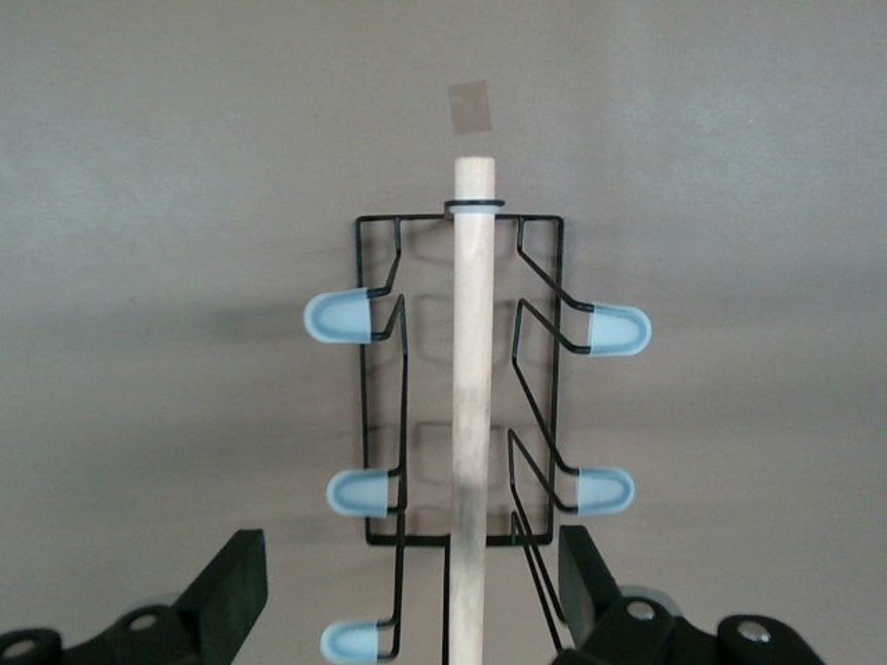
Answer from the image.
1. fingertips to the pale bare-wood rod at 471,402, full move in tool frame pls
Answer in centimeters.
right: 1.9 / up: 3.7 / forward: 3.1
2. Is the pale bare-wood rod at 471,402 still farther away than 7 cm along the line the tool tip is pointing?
no
